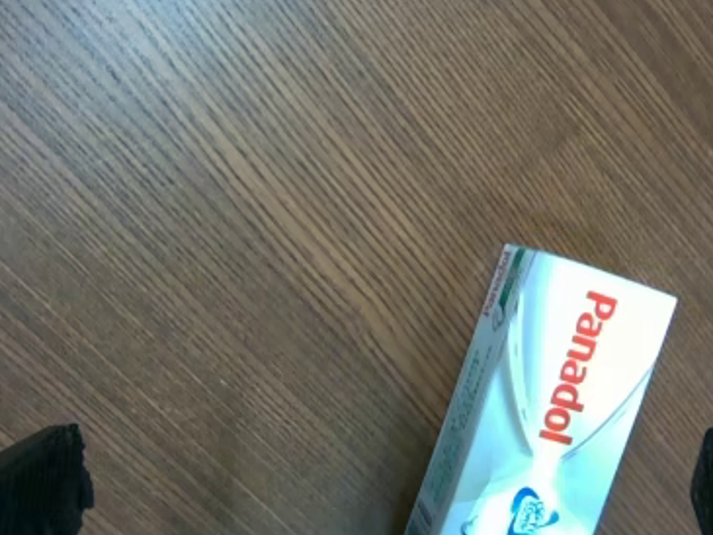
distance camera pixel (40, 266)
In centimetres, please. 19.0 centimetres
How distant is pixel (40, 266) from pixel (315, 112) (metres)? 0.093 metres
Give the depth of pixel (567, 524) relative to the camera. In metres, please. 0.195 metres
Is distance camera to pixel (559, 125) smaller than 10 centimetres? No
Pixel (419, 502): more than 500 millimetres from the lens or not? No
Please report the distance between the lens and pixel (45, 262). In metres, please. 0.190 metres
